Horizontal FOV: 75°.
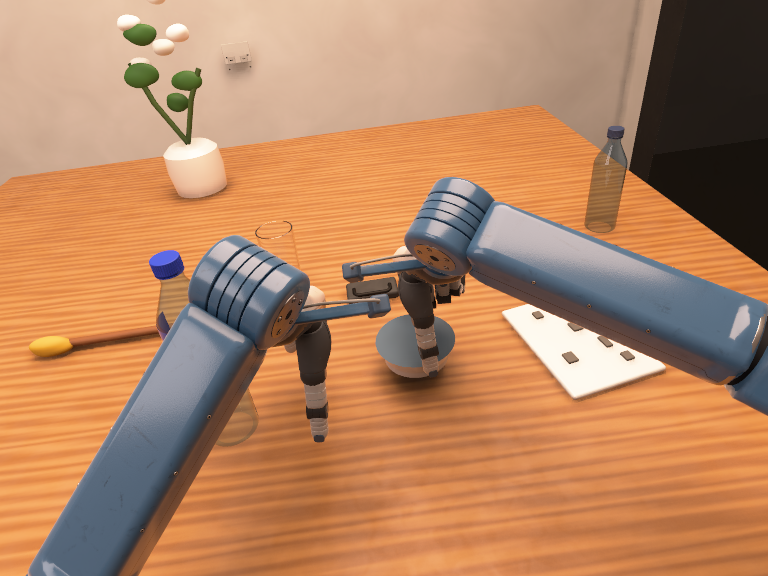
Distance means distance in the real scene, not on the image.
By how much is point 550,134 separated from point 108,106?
7.240 feet

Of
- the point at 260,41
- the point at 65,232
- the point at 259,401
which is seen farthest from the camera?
the point at 260,41

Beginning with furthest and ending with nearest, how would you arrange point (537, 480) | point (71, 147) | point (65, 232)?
point (71, 147) → point (65, 232) → point (537, 480)

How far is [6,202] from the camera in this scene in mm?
1572

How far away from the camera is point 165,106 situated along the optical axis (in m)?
2.60

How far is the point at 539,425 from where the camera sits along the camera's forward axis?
70.2 cm

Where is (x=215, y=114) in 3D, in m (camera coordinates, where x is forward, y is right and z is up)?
(2.657, -0.888, 0.914)

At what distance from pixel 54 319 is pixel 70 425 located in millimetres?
336

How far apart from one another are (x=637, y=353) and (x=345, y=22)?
2291 mm

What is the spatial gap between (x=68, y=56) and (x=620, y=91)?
2892 mm

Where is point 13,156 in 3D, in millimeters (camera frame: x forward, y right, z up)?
(2648, -1946, 691)

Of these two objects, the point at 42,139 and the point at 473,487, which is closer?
the point at 473,487

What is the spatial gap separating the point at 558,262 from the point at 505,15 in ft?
8.31

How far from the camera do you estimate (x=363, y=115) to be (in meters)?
2.76

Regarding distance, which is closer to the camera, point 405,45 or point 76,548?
point 76,548

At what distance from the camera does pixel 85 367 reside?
896mm

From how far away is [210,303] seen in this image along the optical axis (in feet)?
1.38

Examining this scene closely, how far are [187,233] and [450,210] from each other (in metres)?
0.96

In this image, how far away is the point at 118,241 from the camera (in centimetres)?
128.2

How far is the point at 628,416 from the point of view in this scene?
0.70m

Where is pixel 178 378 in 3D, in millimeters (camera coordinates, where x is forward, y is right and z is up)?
(415, -169, -74)

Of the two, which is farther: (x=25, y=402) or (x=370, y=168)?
(x=370, y=168)

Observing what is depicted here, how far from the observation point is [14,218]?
1464mm
